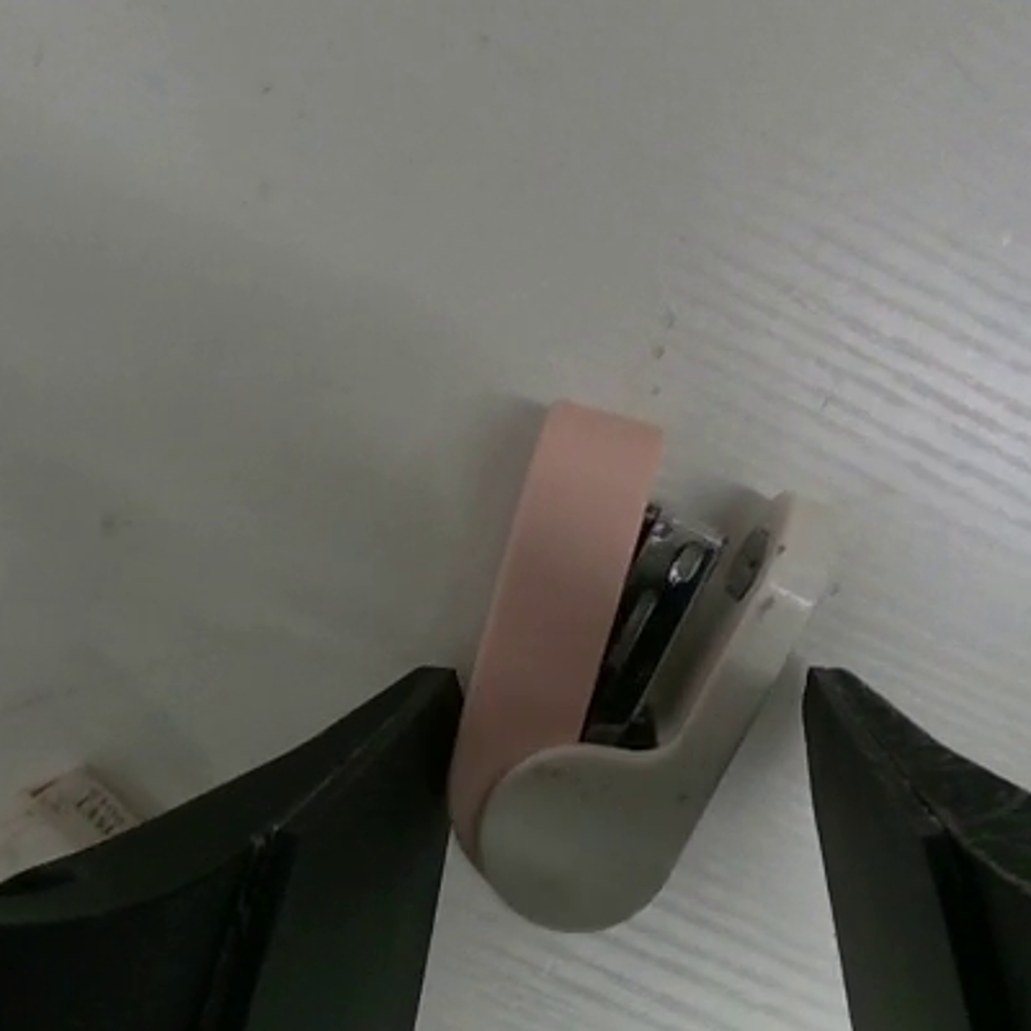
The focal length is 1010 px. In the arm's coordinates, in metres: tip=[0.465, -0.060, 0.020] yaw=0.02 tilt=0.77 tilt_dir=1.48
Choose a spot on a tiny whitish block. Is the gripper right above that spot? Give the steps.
Tiny whitish block: at (78, 800)
Going straight down, the gripper lands at: (630, 686)
Error right in the picture ~ -0.080 m
Error up in the picture ~ -0.014 m
Picture right, in the arm's axes = (cos(yaw), sin(yaw)) = (cos(0.02), sin(0.02)) = (1.000, 0.020)
Picture up, in the arm's axes = (-sin(yaw), cos(yaw)) = (-0.020, 1.000)
Move = error right * picture right + error up * picture up = -0.080 * (1.000, 0.020) + (-0.014) * (-0.020, 1.000) = (-0.080, -0.016) m
New position = tip + move = (0.465, -0.060) + (-0.080, -0.016) = (0.385, -0.076) m
Length of the move = sqrt((-0.080)**2 + (-0.016)**2) = 0.082 m
Lined up (within 0.02 m)? 0.082 >= 0.02, so no
